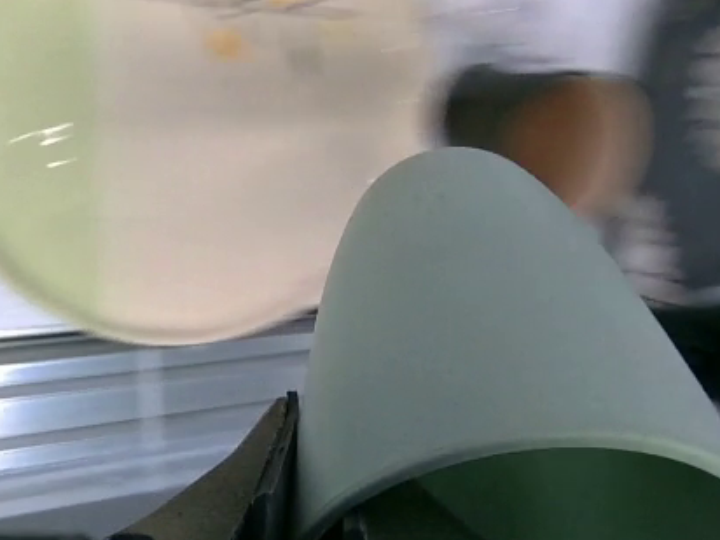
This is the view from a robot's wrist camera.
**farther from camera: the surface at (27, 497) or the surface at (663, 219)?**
the surface at (663, 219)

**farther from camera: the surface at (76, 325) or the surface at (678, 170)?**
the surface at (678, 170)

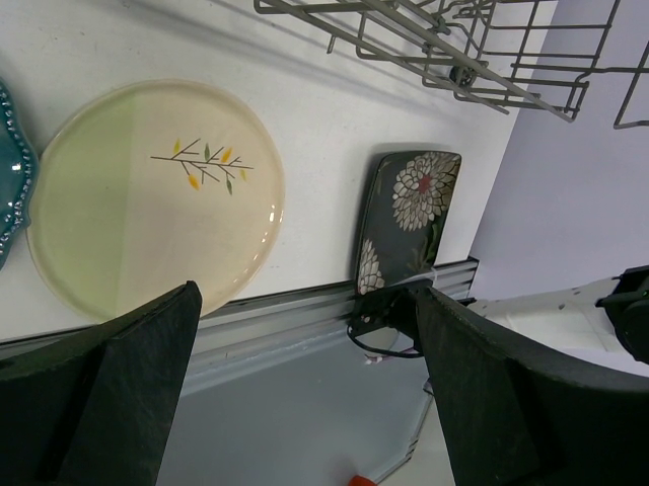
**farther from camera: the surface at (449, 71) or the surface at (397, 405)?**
the surface at (397, 405)

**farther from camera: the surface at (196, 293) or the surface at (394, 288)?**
the surface at (394, 288)

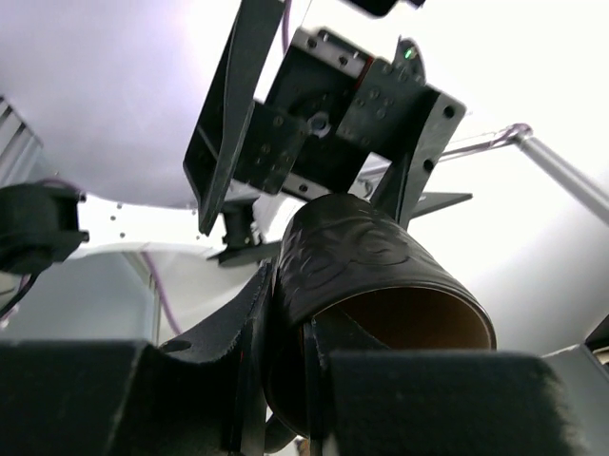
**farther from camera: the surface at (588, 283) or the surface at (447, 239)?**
the surface at (588, 283)

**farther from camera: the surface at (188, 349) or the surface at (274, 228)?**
the surface at (274, 228)

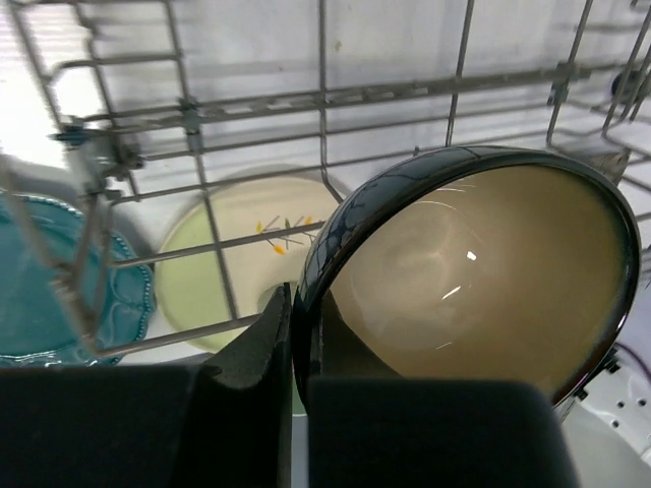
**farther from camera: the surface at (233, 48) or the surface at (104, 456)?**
the surface at (233, 48)

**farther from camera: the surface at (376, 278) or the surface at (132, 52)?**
the surface at (132, 52)

